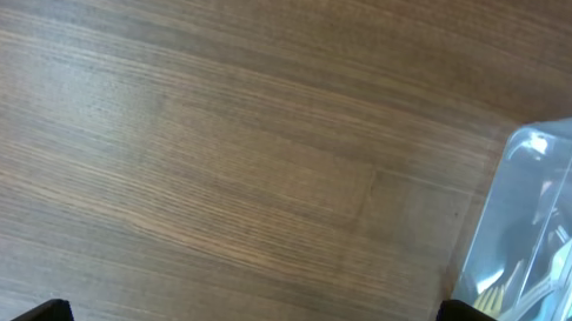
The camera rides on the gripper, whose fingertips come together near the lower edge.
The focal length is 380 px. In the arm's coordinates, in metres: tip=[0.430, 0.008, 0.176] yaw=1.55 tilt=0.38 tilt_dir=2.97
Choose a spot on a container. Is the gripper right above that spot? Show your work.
Container: at (549, 248)
Where the gripper would land: (241, 208)
Offset right in the image: about 0.245 m
Offset up in the image: about -0.033 m
Image right, in the arm's axes = (cos(yaw), sin(yaw)) = (cos(1.55), sin(1.55)) = (0.021, 1.000)
Image up, in the arm's axes = (-sin(yaw), cos(yaw)) = (-1.000, 0.021)
Move = offset right * image right + offset up * image up = 0.245 * (0.021, 1.000) + (-0.033) * (-1.000, 0.021) = (0.038, 0.244) m
Goal = tip + move = (0.430, 0.008) + (0.038, 0.244) = (0.468, 0.252) m
Distance to move = sqrt(0.038^2 + 0.244^2) = 0.247 m
Lined up (within 0.02 m)? 0.247 >= 0.02, so no
